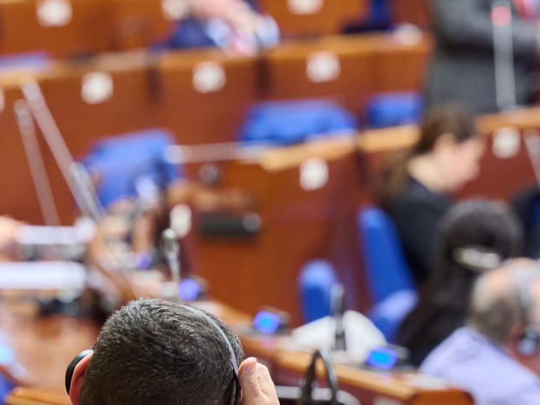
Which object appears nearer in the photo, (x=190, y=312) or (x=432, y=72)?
(x=190, y=312)

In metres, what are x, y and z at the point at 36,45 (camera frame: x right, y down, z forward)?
(-0.92, -0.62, 13.32)

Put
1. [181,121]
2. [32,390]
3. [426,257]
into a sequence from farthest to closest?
1. [181,121]
2. [426,257]
3. [32,390]

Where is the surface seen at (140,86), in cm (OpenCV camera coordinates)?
(-44, -40, 1154)

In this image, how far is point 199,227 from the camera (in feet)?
32.4

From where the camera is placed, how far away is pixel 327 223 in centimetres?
1037

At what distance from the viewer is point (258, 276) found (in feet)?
32.4

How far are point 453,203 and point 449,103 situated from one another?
3.40ft

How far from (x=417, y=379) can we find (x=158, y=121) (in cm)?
551

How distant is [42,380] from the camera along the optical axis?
6945 mm

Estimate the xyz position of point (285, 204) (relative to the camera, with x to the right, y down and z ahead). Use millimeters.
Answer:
(45, 6, 9969)

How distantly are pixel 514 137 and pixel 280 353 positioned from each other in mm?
5054

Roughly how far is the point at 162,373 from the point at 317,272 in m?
5.18

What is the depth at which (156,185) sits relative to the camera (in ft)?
31.9

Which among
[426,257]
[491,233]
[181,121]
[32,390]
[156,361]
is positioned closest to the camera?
[156,361]

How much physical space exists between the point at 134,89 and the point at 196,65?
17.2 inches

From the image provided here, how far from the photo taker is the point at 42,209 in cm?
1079

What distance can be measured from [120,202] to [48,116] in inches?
38.3

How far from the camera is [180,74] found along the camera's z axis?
11.8 metres

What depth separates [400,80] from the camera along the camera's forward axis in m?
13.4

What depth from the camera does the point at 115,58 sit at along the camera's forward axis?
11.8m

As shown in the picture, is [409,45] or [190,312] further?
[409,45]

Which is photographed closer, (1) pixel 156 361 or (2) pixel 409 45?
(1) pixel 156 361
